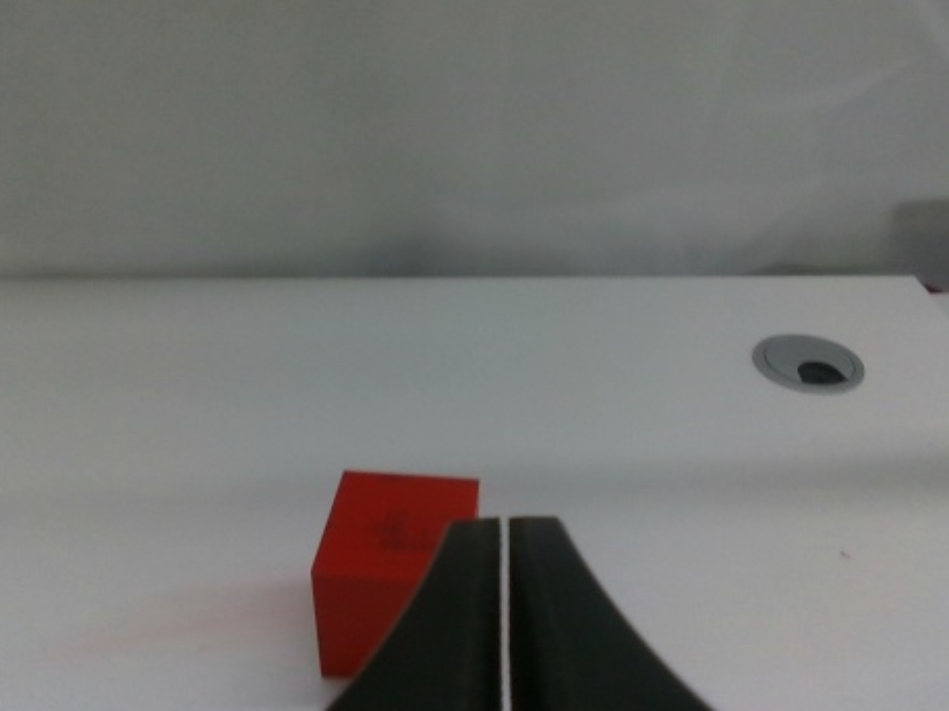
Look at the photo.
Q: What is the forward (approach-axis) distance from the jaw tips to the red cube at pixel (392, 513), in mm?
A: 185 millimetres
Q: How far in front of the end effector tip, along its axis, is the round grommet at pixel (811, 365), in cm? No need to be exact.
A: 37 centimetres
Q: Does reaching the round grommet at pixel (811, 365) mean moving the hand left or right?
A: right
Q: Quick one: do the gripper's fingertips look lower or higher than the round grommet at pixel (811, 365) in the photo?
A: lower
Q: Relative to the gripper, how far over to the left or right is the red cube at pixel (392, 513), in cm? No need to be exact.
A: 3 centimetres to the left
